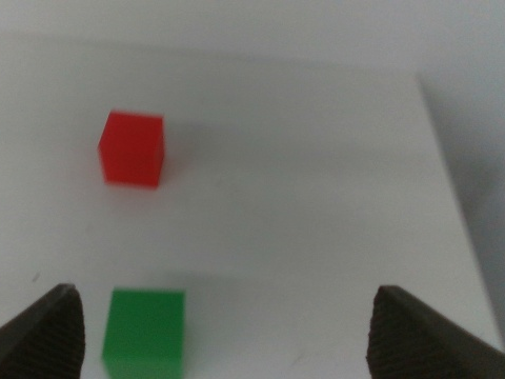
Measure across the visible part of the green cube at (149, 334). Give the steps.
Real size ≈ 4.9 cm
Edge pixels: (106, 333), (185, 335)
Size in pixels = sqrt((185 - 106)^2 + (335 - 333)^2) = 79 px
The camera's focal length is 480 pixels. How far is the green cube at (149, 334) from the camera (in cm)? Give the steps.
Distance = focal length * real size / size in pixels = 480 * 4.9 / 79 = 29.8 cm
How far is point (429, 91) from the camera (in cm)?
60.7
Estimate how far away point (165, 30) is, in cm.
56.7
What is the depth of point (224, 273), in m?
0.39
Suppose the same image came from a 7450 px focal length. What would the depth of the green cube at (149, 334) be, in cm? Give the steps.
Distance = focal length * real size / size in pixels = 7450 * 4.9 / 79 = 462.1 cm
